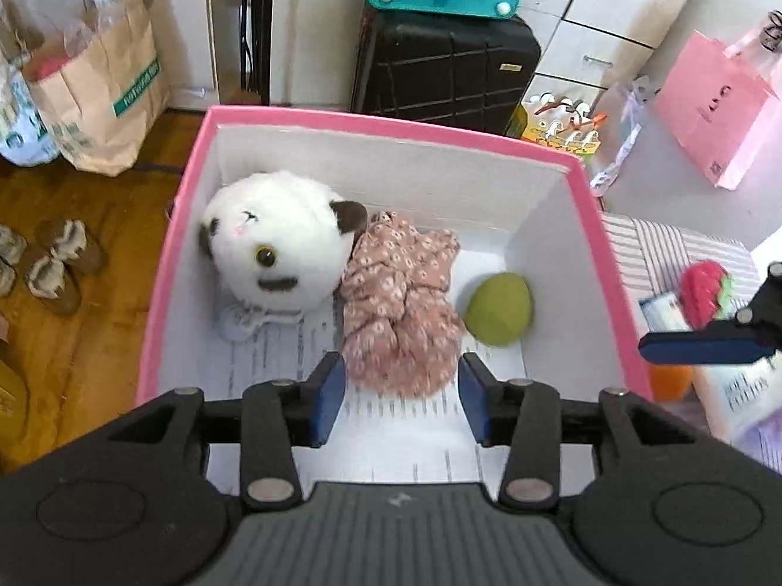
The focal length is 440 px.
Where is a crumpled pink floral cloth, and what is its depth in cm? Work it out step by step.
Pixel: (400, 321)
Endpoints: (397, 213), (406, 398)
Size in pixels = √((406 − 397)² + (398 − 213)²) = 185 px
True size ≈ 10.7 cm
Depth = focal length × true size ÷ size in pixels = 440 × 10.7 ÷ 185 = 25.4 cm
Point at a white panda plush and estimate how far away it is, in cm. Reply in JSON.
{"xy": [276, 245], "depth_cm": 19.3}
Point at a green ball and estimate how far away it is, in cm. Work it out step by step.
Pixel: (497, 312)
Endpoints: (480, 342), (522, 276)
Size in pixels = √((522 − 480)² + (342 − 276)²) = 78 px
True size ≈ 5.0 cm
Depth = focal length × true size ÷ size in pixels = 440 × 5.0 ÷ 78 = 28.2 cm
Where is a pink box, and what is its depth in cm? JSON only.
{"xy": [177, 262], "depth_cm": 16.1}
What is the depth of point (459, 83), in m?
0.824
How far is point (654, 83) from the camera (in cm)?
101.1
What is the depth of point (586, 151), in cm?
117.5
